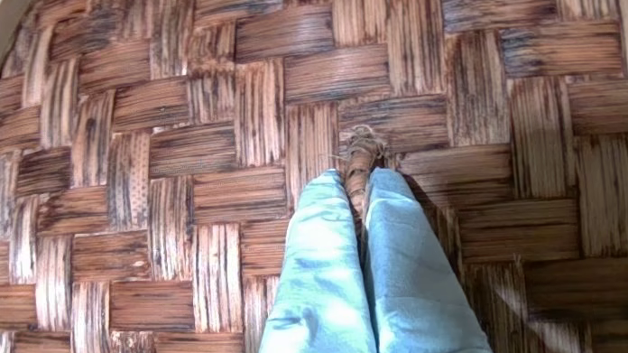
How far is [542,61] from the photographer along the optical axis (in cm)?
15.3

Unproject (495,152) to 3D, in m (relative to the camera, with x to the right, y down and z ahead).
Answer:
(0.047, -0.006, 0.153)

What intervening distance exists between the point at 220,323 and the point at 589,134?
0.110 meters

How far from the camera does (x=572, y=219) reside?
145 mm

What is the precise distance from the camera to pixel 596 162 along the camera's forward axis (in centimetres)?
14.6

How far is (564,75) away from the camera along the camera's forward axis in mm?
151

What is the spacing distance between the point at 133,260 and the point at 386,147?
0.083 meters

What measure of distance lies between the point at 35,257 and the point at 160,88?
0.213ft

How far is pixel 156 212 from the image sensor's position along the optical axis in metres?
0.176

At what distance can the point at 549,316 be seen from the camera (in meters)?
0.141

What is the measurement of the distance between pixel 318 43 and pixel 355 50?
1.1 cm

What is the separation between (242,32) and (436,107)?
0.209ft

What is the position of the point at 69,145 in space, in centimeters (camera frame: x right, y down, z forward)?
(-7.7, -1.0, 18.2)

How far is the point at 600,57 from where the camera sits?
0.149 m

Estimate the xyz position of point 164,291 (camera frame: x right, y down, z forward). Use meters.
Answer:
(-0.044, 0.034, 0.169)

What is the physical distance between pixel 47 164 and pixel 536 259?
146 millimetres

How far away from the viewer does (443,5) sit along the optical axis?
0.530 feet

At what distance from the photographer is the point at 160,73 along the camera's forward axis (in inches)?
7.21
